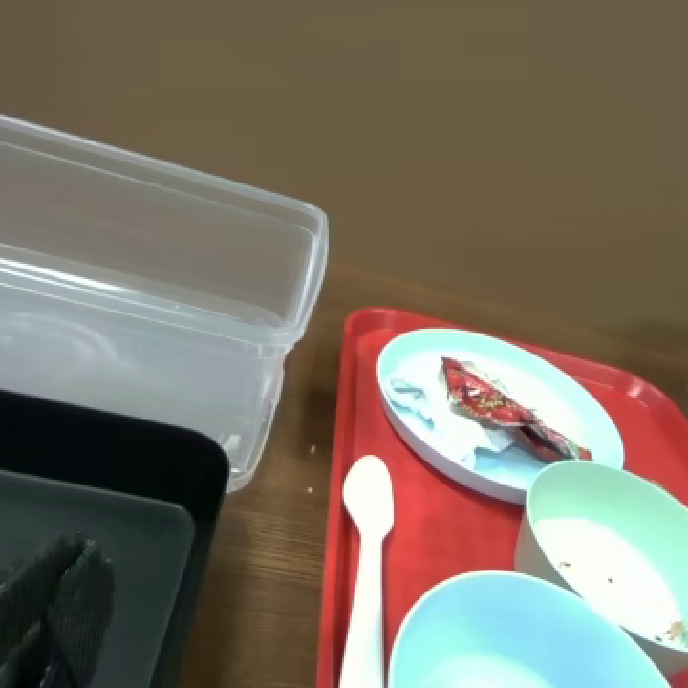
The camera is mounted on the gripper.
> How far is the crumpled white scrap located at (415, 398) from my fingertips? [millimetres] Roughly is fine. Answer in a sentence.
Distance is 341 mm.
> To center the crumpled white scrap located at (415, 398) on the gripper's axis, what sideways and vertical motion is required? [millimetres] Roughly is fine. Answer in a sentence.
It's 7 mm right and 153 mm down.
